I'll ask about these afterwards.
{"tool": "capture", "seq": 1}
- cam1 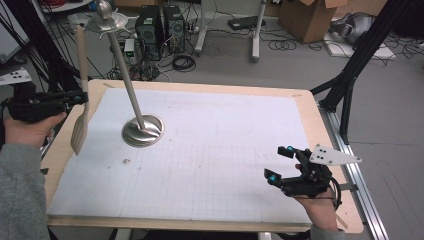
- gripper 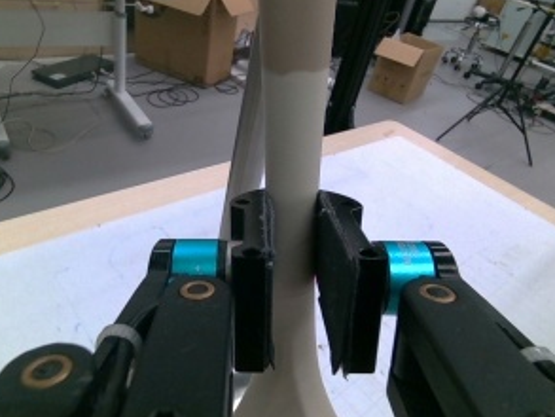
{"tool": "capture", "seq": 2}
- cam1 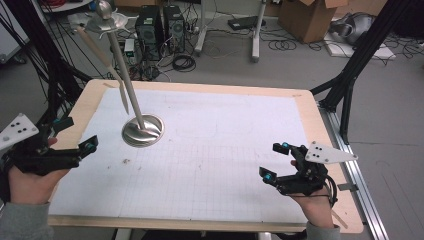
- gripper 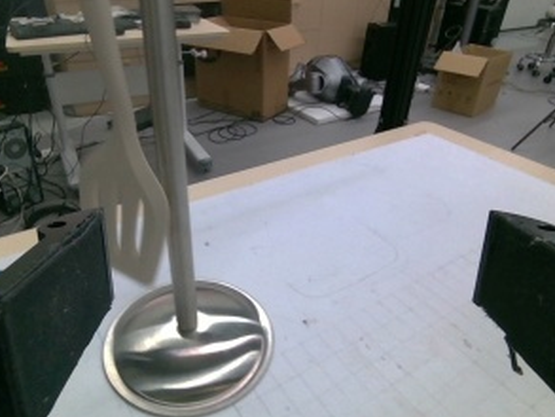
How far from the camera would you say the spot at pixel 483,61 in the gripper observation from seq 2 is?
2.6 metres.
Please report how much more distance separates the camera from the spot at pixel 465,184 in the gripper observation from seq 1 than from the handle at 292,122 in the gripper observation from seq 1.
0.6 metres.
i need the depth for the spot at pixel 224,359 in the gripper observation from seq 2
0.3 metres.
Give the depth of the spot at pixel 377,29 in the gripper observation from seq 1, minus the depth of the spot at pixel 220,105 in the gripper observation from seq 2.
-1.1 metres.
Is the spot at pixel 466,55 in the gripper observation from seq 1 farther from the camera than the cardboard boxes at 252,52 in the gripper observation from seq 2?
Yes.
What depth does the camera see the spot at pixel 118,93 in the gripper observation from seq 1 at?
2.0 metres.
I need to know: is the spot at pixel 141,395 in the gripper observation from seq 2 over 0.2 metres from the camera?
Yes.
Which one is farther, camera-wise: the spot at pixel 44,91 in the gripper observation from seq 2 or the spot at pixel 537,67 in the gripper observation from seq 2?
The spot at pixel 537,67 in the gripper observation from seq 2.
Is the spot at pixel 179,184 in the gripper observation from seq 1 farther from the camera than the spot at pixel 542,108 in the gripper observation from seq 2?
No.
